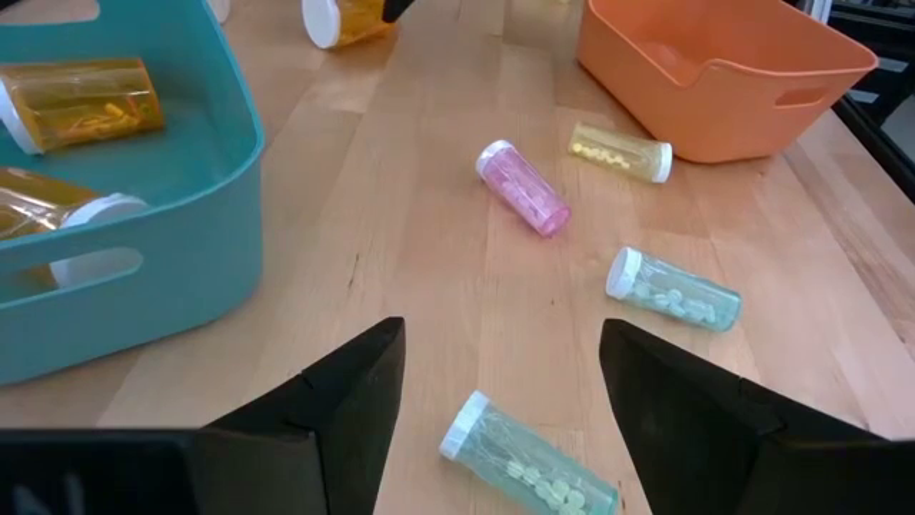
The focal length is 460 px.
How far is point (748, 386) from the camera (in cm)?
7.1
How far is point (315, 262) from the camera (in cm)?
24.4
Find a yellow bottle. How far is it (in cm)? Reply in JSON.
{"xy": [72, 102], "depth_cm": 24.6}
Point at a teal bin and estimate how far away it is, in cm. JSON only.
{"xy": [189, 166], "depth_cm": 27.2}
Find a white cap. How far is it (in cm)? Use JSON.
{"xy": [468, 415], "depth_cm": 17.7}
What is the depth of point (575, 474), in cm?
16.9
